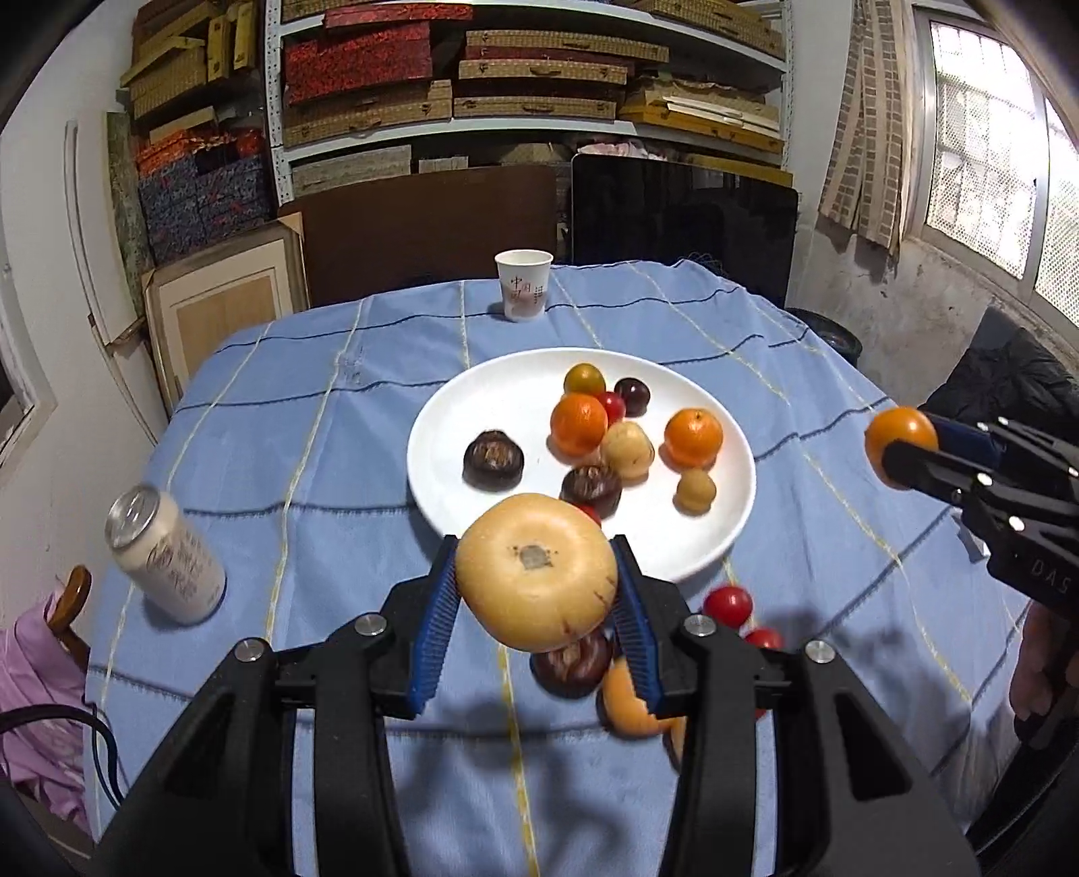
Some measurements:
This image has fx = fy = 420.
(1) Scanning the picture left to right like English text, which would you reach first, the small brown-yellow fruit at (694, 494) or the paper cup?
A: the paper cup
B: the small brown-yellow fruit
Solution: A
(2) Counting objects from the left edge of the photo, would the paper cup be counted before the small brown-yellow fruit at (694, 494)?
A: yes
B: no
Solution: A
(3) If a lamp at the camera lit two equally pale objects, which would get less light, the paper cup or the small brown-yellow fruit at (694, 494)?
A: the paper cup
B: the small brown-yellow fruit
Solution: A
